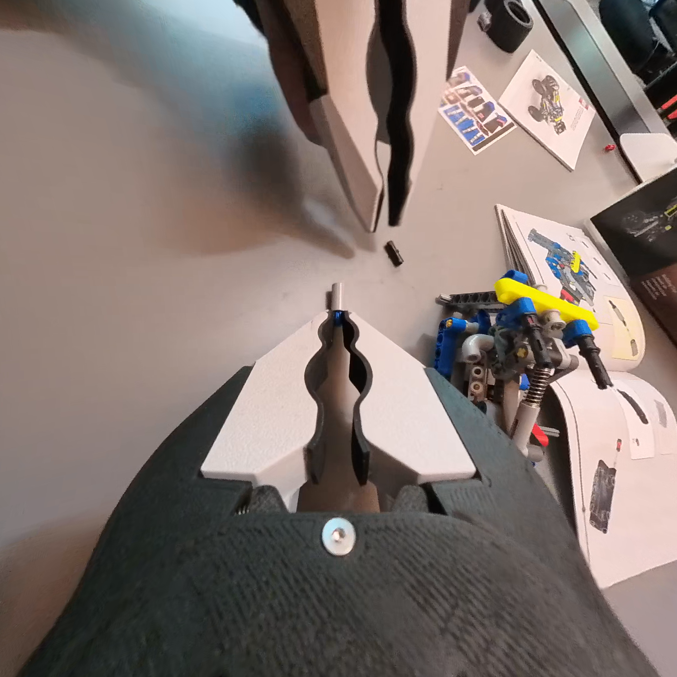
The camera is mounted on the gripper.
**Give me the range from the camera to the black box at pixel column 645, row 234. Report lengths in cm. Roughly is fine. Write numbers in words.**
Twenty-five centimetres.

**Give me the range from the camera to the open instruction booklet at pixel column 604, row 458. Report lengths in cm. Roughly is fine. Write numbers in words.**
Eighteen centimetres.

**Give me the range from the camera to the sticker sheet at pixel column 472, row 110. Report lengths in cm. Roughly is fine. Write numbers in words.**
Twenty-six centimetres.

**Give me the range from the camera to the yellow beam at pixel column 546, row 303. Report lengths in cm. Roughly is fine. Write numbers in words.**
Thirteen centimetres.

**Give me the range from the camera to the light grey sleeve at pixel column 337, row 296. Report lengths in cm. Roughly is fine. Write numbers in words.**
Sixteen centimetres.

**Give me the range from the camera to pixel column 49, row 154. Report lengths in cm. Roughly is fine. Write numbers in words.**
Thirteen centimetres.

